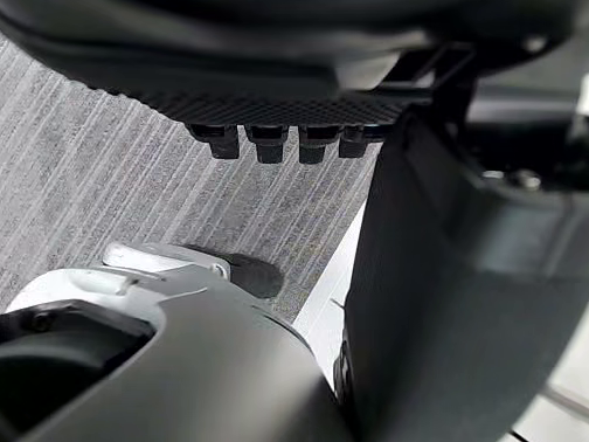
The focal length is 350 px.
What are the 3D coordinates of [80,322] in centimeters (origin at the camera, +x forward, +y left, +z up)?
(6.4, 4.0, -1.9)

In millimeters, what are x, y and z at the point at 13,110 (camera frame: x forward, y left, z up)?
(536, 444, 174)

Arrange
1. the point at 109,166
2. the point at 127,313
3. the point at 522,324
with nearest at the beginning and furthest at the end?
1. the point at 522,324
2. the point at 127,313
3. the point at 109,166

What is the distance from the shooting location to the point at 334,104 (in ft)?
0.227

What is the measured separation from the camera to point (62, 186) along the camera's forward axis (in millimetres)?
558

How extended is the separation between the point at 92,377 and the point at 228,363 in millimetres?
26

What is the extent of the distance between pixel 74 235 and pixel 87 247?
0.027 metres

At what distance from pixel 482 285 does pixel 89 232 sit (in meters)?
0.641

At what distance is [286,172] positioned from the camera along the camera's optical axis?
629mm

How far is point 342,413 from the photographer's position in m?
0.076

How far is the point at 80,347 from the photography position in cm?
6.6

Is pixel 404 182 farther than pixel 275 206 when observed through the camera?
No

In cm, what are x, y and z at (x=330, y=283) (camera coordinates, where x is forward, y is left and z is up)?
(59.8, -6.0, -10.7)

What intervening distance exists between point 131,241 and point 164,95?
582 mm

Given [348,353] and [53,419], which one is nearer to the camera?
[53,419]

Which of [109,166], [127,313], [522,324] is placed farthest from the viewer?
[109,166]

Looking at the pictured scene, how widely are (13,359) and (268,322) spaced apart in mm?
58

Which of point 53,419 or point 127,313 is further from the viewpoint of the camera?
point 127,313

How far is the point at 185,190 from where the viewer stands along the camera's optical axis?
0.596 m

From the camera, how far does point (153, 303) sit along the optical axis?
0.290ft

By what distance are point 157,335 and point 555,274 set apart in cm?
7.3

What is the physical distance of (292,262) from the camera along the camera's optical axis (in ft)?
2.112

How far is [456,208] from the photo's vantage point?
0.044m
